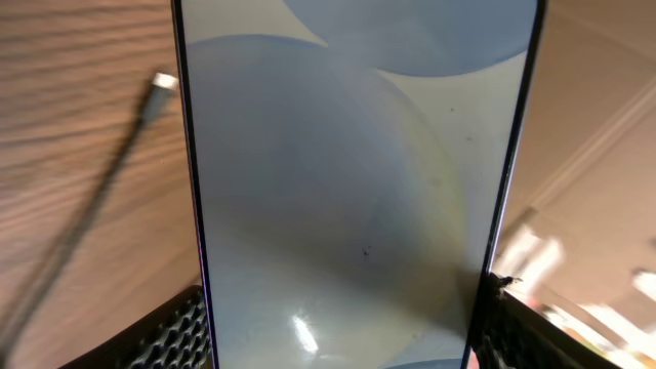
How far do the arm's fingertips sit from the phone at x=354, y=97? approx 5.9 centimeters
